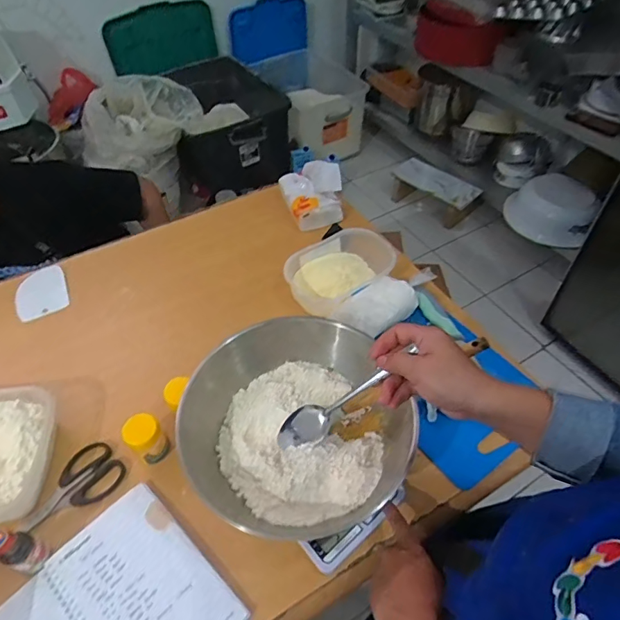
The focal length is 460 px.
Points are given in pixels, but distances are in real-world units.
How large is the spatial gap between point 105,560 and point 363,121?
214.3 centimetres

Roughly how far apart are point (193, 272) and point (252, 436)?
1.264 feet

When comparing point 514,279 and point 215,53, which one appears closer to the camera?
point 514,279

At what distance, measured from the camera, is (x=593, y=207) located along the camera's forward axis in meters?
1.907

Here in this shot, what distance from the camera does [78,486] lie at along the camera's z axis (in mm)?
607

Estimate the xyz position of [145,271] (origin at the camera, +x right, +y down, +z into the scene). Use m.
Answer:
(-0.300, -0.070, 0.848)

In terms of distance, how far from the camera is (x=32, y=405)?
0.643 m

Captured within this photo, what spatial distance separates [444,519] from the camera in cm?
58.8

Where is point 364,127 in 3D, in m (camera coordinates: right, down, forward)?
(0.265, -0.889, 2.261)

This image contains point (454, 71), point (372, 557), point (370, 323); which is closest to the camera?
point (372, 557)

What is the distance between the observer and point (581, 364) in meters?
1.564

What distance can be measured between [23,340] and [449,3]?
6.517 feet

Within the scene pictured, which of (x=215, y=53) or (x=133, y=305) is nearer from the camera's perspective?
(x=133, y=305)

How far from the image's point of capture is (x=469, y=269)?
1950 mm

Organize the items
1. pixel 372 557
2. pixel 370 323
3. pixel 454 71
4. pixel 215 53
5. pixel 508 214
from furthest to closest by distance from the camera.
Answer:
pixel 215 53 > pixel 454 71 > pixel 508 214 > pixel 370 323 > pixel 372 557

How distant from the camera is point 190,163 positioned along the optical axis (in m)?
1.898

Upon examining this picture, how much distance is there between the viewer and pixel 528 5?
66.69 inches

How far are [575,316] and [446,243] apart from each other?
586 mm

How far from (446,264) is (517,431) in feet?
5.349

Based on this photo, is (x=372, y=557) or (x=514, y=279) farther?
(x=514, y=279)

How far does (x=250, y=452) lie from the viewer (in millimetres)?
531

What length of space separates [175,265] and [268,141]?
1.246m

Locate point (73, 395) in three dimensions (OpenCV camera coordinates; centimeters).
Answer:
(-35.3, 12.8, 69.5)
